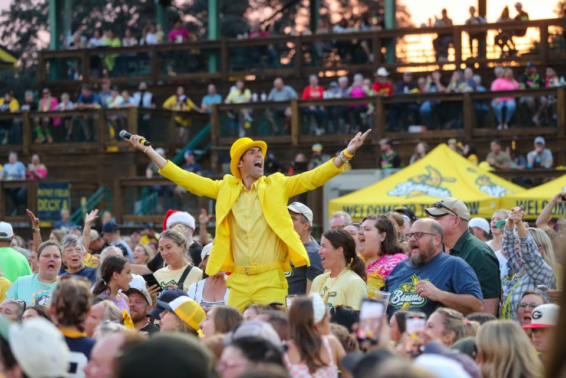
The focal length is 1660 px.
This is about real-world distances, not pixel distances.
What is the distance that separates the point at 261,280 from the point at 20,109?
3011 cm

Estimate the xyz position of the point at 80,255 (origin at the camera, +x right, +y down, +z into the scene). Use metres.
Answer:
(-1.84, 0.60, 15.12)

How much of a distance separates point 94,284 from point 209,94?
25.8 metres

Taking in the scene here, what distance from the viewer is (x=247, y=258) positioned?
13024 mm

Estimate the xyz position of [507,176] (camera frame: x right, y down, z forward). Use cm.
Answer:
(389, -21, 2878)

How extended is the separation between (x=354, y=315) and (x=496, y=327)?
211 centimetres

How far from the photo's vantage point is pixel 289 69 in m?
40.2

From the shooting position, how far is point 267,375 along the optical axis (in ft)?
18.8

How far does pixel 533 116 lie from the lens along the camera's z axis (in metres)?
32.6

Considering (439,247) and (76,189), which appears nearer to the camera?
(439,247)

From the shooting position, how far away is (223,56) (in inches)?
1615

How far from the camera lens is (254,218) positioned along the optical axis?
13.1 m

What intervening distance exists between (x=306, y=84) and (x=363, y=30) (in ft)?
6.11

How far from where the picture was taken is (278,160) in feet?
113

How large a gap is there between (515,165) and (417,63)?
7.05 meters

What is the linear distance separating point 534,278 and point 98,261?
5.92 meters

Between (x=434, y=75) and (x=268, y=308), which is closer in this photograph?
(x=268, y=308)

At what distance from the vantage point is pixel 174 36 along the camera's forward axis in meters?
43.8

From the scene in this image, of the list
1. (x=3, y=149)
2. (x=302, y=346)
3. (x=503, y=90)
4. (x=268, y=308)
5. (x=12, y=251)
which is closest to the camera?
(x=302, y=346)

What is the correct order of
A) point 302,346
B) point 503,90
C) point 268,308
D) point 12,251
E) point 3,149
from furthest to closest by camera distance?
point 3,149 > point 503,90 > point 12,251 > point 268,308 > point 302,346

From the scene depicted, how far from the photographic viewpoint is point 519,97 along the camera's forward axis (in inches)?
1270

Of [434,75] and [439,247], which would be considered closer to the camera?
[439,247]

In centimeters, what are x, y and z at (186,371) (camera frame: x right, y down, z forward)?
(-33, 61, 558)
